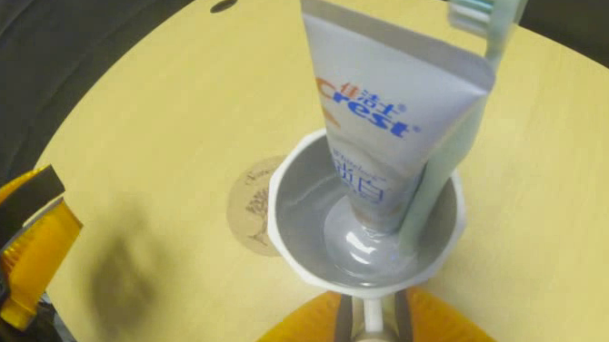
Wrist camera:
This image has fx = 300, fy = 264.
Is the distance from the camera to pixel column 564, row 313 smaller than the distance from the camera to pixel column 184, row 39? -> yes
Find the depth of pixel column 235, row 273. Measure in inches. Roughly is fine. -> approx. 9 in
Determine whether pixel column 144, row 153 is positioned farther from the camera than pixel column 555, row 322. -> yes
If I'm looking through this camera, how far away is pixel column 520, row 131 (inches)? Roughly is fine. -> approx. 8 in
